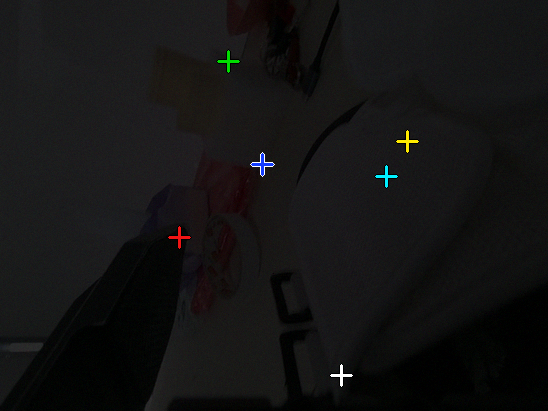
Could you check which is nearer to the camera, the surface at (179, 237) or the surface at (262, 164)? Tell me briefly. the surface at (179, 237)
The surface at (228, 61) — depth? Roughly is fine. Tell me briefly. Its depth is about 281 millimetres.
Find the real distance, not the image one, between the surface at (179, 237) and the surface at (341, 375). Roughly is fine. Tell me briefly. That's roughly 56 millimetres.
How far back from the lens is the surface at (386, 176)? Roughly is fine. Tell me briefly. I'd say 83 millimetres.
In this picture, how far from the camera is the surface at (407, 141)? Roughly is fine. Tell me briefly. Approximately 83 millimetres.
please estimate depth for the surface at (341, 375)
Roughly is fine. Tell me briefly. 65 millimetres.
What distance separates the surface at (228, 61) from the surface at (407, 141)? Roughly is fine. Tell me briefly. Roughly 237 millimetres in a straight line.
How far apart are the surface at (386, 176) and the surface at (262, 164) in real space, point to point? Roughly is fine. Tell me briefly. Close to 226 millimetres.
